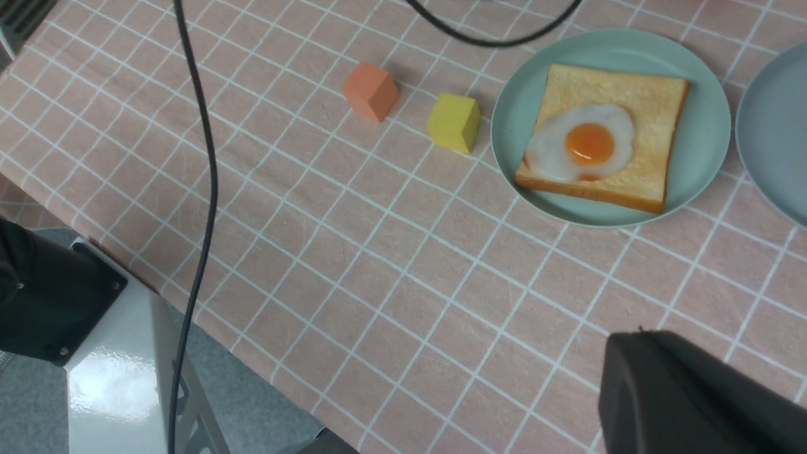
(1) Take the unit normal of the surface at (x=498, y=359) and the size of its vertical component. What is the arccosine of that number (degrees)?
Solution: about 0 degrees
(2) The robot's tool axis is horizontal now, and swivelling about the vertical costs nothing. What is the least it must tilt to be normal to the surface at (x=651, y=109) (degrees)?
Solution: about 81 degrees
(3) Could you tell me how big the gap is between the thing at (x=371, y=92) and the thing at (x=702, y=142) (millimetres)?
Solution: about 99 millimetres
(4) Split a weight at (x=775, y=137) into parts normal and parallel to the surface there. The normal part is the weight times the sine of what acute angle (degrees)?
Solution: about 87 degrees
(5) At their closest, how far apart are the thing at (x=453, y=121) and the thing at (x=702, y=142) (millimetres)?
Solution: about 11 millimetres
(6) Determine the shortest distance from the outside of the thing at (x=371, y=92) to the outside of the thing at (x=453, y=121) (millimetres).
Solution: about 55 millimetres
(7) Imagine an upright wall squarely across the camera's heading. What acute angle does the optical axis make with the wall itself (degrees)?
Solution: about 27 degrees
